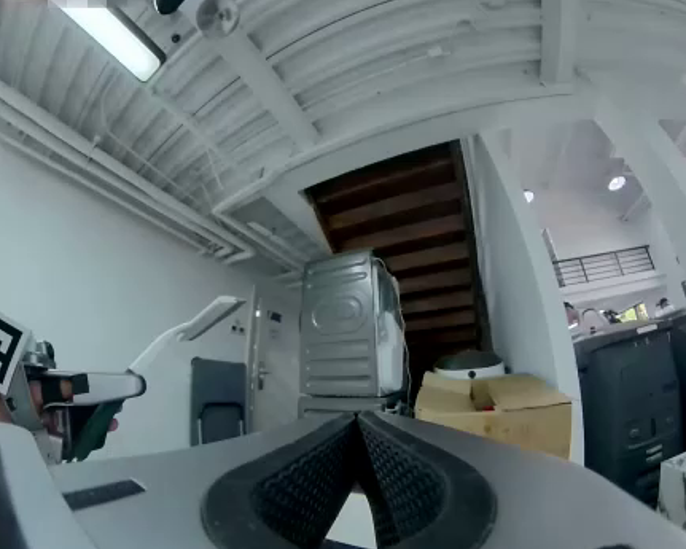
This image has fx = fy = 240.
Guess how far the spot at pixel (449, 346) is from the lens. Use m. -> 2.57 meters
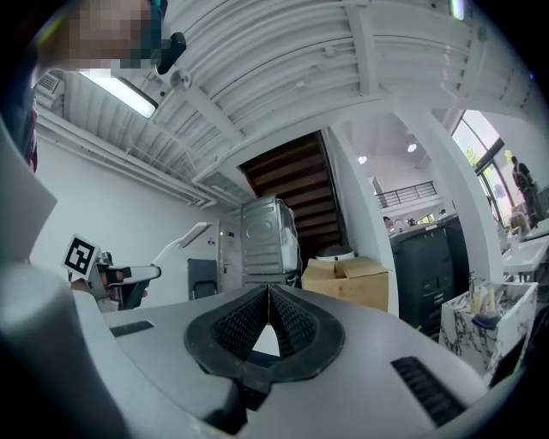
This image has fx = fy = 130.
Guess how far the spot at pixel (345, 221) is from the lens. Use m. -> 2.37 meters
